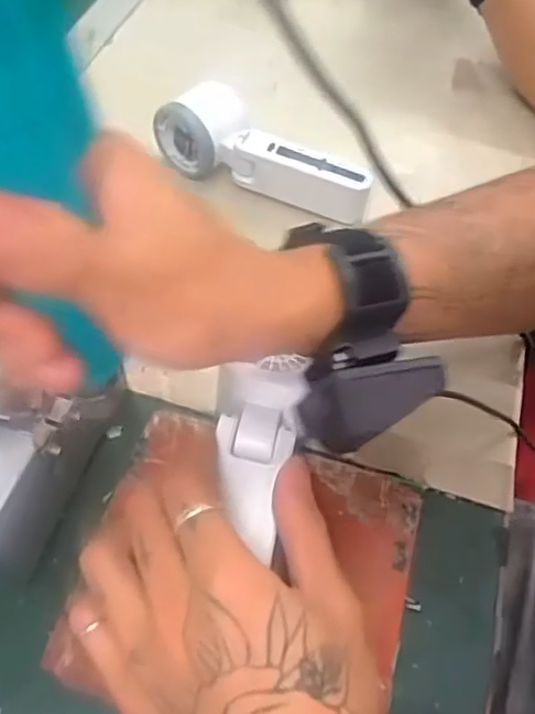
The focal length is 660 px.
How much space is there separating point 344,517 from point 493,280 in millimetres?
134

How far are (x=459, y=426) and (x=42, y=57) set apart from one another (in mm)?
318

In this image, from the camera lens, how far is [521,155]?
1.728ft

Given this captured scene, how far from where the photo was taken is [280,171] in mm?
463

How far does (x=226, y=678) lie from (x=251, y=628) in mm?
18

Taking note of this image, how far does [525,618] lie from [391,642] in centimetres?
21.4

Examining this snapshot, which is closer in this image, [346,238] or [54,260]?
[54,260]

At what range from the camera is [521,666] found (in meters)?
0.47

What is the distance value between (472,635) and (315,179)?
0.974 feet

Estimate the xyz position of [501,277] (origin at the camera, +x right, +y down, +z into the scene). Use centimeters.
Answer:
(10.8, -3.8, 30.9)

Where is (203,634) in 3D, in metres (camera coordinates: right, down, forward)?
(-0.023, 0.098, 0.244)

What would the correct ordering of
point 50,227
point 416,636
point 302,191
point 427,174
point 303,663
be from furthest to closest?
point 427,174
point 302,191
point 416,636
point 303,663
point 50,227

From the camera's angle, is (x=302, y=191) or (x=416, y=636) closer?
(x=416, y=636)

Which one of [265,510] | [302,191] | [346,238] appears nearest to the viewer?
[346,238]

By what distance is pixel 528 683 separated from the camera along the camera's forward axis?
0.46 metres

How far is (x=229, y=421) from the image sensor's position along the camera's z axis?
0.33m

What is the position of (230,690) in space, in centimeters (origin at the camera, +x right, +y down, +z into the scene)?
(-1.3, 11.5, 24.1)

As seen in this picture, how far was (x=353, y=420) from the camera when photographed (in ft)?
0.88

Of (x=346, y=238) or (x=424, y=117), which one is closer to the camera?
(x=346, y=238)

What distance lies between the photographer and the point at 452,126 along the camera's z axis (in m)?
0.54

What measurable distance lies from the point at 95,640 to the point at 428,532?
185 millimetres

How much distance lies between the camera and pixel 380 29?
0.62 m

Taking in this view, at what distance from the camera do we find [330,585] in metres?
0.28
